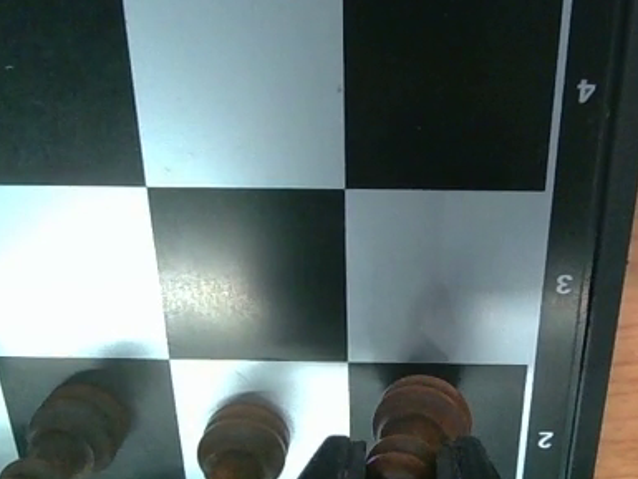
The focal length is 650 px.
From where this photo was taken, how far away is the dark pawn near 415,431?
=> 9.6 centimetres
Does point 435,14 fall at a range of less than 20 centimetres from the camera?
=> Yes
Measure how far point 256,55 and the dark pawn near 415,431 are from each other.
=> 6.1 centimetres
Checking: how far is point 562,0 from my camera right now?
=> 8.9 centimetres
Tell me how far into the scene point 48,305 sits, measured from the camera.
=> 11.6 centimetres
